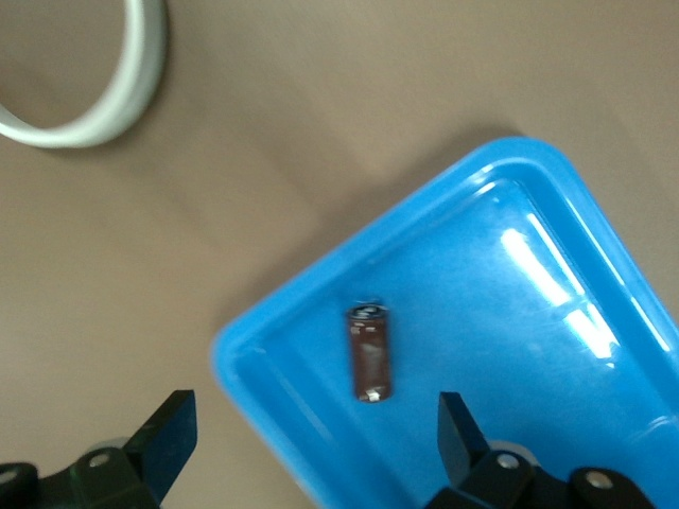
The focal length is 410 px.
[request] If a spotlight crossed the photo starting at the left edge, would it light the tray located at (524, 310) after or before lighting the centre?
[reply] After.
[request] If you counted objects on each side of the photo's vertical midline, which side's count, right or left, would leave out the tray located at (524, 310)?
[reply] Left.
